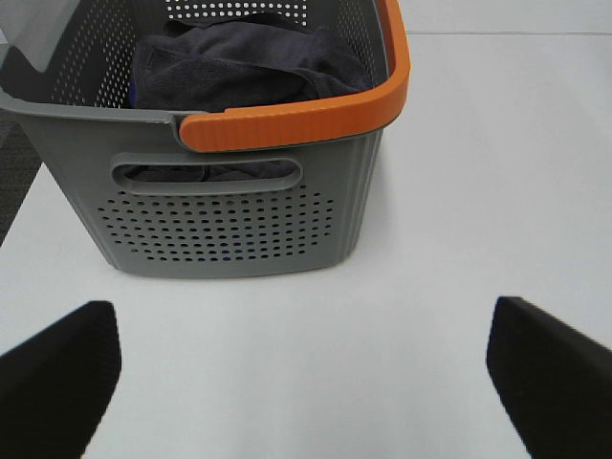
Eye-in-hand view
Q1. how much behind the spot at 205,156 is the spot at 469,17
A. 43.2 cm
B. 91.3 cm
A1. A

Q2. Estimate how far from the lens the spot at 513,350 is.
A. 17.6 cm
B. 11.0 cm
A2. B

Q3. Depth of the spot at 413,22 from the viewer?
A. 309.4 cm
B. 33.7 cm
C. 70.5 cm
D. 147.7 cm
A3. C

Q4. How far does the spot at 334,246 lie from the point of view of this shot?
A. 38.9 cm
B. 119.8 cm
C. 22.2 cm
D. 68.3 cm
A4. A

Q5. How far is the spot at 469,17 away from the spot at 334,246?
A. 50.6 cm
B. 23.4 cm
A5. A

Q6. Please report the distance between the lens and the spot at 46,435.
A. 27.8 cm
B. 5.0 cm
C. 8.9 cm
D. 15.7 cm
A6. C

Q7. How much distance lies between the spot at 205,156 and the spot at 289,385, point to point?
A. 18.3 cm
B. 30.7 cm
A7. A

